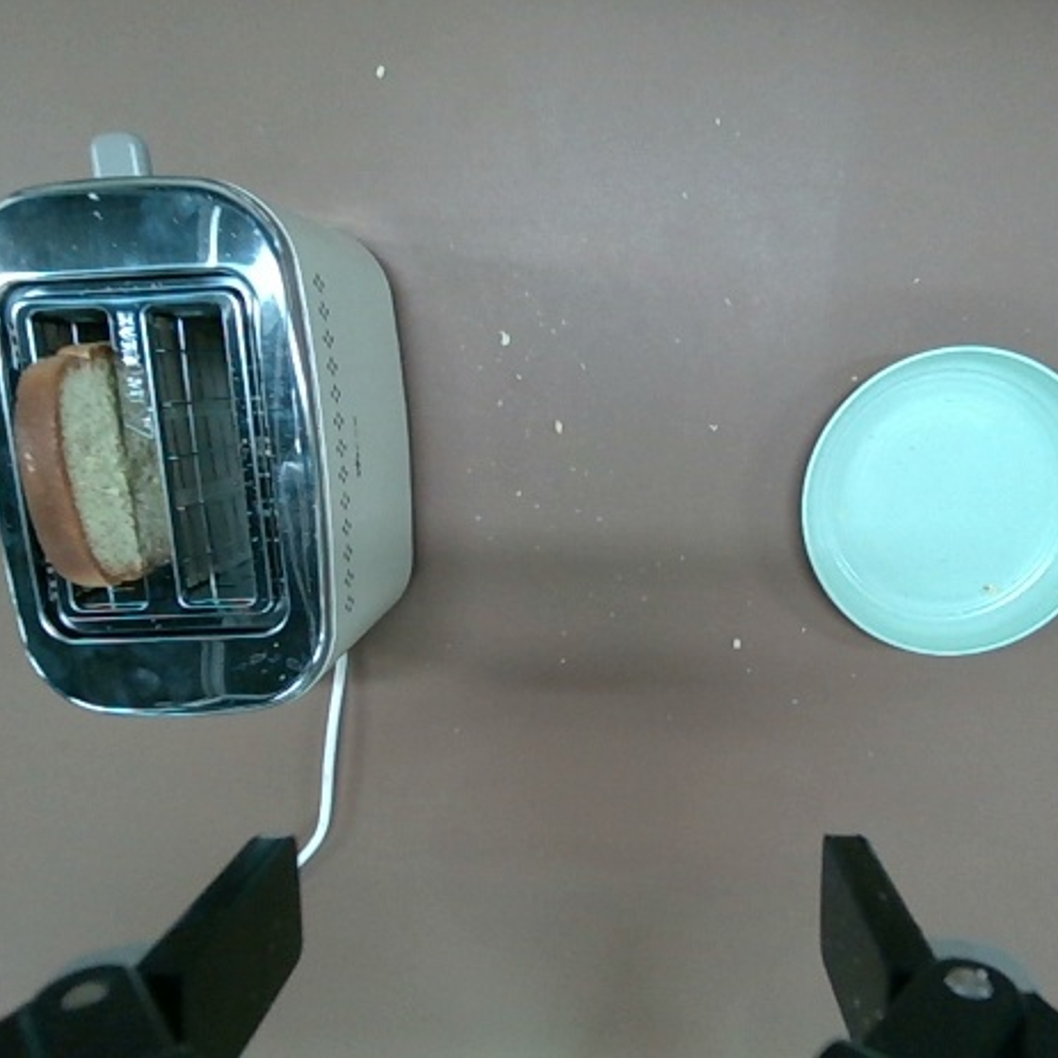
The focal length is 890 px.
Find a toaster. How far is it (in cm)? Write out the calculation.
Pixel: (243, 316)
Edge pixels: (160, 176), (236, 709)
Apparent span = sqrt((236 - 160)**2 + (709 - 176)**2) = 538 px
True span ~ 24.4 cm
Depth = focal length * true span / apparent span = 890 * 24.4 / 538 = 40.4 cm
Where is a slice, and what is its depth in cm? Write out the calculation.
Pixel: (92, 476)
Edge pixels: (59, 353), (117, 584)
Apparent span = sqrt((117 - 59)**2 + (584 - 353)**2) = 238 px
True span ~ 10.0 cm
Depth = focal length * true span / apparent span = 890 * 10.0 / 238 = 37.4 cm
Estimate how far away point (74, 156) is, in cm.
55.2
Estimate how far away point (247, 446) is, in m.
0.400
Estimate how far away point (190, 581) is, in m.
0.416
